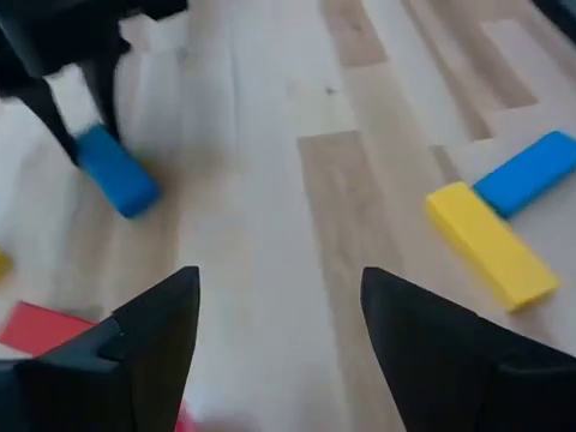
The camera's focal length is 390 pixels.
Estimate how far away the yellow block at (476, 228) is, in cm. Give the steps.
True size ≈ 7.4 cm
Edges: (442, 188), (535, 297)
Apparent size = √((535 - 442)² + (297 - 188)²) = 143 px
Distance = focal length × true size / apparent size = 390 × 7.4 / 143 = 20.2 cm
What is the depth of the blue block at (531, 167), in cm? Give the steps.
True size ≈ 2.7 cm
Edges: (521, 153), (546, 189)
Apparent size = √((546 - 521)² + (189 - 153)²) = 44 px
Distance = focal length × true size / apparent size = 390 × 2.7 / 44 = 23.9 cm
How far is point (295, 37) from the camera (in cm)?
36.1
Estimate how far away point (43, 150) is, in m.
0.317
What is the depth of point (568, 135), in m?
0.258
